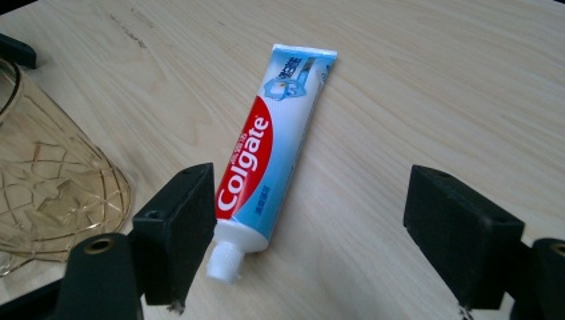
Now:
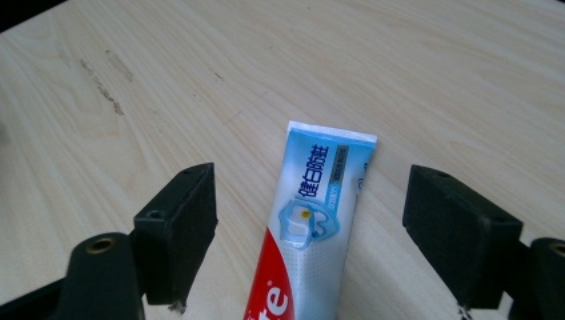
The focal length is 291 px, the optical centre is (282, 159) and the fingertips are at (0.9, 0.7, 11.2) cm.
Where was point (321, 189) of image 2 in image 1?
[294, 75]
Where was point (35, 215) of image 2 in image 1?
[79, 109]
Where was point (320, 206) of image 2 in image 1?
[293, 81]
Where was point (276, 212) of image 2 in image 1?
[262, 85]
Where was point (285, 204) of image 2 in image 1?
[269, 81]
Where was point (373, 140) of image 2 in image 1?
[334, 54]
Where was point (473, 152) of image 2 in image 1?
[407, 64]
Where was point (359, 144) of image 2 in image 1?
[323, 57]
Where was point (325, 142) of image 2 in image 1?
[300, 55]
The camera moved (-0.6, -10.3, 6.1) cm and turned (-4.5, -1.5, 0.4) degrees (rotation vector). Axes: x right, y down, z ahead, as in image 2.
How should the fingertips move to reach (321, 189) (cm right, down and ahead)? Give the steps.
Match in image 1: (294, 75)
Lens distortion: small
With the camera's turn undone = (294, 75) rotated by (4.5, 1.5, -0.4) degrees = (301, 49)
Parallax in y = 49 - 189 = -140 px
Pixels from centre = 49 - 159 = -110 px
Depth = (focal length * move down - pixels from centre * move ahead) / parallax = (291 * (-10.3) - (-110) * 6.1) / (-140) = (-2997.3 - (-671)) / (-140) = -2326.3 / (-140) = 16.6 cm
Right of the camera = (x - centre x) * depth / focal length = (321 - 282) * 16.6 / 291 = 2.2 cm
Down from the camera = (y - centre y) * depth / focal length = (189 - 159) * 16.6 / 291 = 1.7 cm
From the fingertips = (right, down, depth) - fingertips = (2.2, 1.7, 16.6) - (0.9, 0.7, 11.2) = (1.3, 1.0, 5.4) cm
Between the fingers? no
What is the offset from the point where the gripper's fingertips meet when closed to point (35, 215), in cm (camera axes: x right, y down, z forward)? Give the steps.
Match in image 1: (79, 109)
Lens distortion: small
With the camera's turn undone = (79, 109) rotated by (4.5, 1.5, -0.4) degrees = (87, 88)
Parallax in y = 88 - 215 = -127 px
Pixels from centre = 88 - 159 = -71 px
Depth = (focal length * move down - pixels from centre * move ahead) / parallax = (291 * (-10.3) - (-71) * 6.1) / (-127) = (-2997.3 - (-433.1)) / (-127) = -2564.2 / (-127) = 20.2 cm
Right of the camera ~ -17.3 cm
Down from the camera ~ 3.9 cm
From the fingertips = (right, down, depth) - fingertips = (-17.3, 3.9, 20.2) - (0.9, 0.7, 11.2) = (-18.2, 3.2, 9.0) cm
Between the fingers? no
